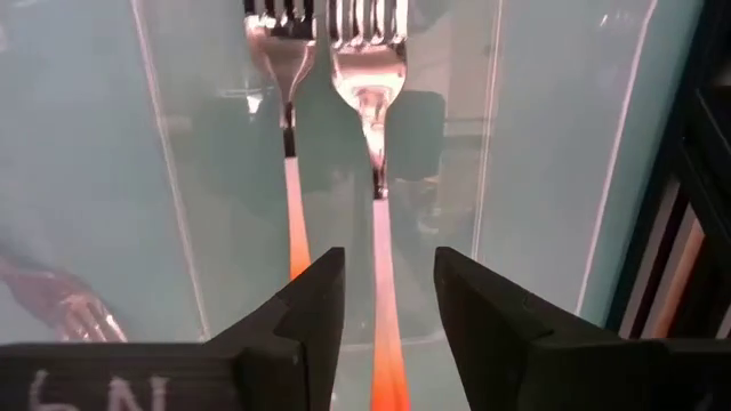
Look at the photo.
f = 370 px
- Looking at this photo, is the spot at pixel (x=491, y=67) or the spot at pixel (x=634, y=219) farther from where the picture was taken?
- Checking the spot at pixel (x=491, y=67) against the spot at pixel (x=634, y=219), the farther from the camera turns out to be the spot at pixel (x=634, y=219).
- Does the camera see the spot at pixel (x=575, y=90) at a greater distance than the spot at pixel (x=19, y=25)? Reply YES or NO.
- YES
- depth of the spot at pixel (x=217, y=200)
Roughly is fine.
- The camera is separated from the spot at pixel (x=217, y=200) by 0.14 metres.
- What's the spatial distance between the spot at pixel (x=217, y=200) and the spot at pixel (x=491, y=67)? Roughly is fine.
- A string stretched from the spot at pixel (x=217, y=200) to the spot at pixel (x=491, y=67) would measure 0.11 metres.
